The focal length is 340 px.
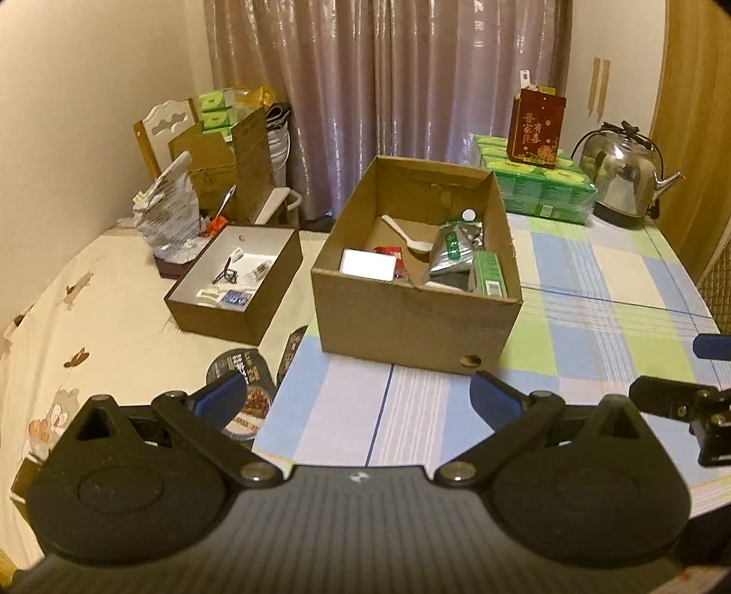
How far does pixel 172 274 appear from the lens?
97.3cm

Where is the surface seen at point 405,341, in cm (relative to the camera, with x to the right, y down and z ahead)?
(5.2, 5.6, 37.1)

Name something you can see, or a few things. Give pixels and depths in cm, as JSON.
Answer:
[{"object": "white box", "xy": [367, 264], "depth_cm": 44.4}, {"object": "round dark lidded bowl", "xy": [260, 373], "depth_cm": 61.8}, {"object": "green carton", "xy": [488, 273], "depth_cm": 38.8}, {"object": "smaller brown box", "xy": [235, 284], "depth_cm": 92.9}, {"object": "large brown cardboard box", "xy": [412, 327], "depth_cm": 35.3}, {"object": "silver-green pouch", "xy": [449, 253], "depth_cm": 48.7}]

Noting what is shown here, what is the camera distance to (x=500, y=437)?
70 mm

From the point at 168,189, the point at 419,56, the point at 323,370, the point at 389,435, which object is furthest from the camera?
the point at 419,56

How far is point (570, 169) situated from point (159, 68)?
6.171 ft

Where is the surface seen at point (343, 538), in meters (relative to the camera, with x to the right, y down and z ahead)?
(-0.002, 0.039, 0.043)

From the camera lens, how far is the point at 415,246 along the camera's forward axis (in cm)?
57.0

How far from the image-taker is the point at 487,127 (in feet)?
4.909

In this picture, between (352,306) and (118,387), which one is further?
(118,387)

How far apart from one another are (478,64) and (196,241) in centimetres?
146.5

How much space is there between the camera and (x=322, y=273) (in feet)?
1.104

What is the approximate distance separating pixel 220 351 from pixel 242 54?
163.9 centimetres

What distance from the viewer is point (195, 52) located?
1.442 m

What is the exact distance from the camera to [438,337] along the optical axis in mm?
355

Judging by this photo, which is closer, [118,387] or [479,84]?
[118,387]

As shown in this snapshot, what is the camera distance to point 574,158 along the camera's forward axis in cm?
72.2

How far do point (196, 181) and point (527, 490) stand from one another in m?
1.309
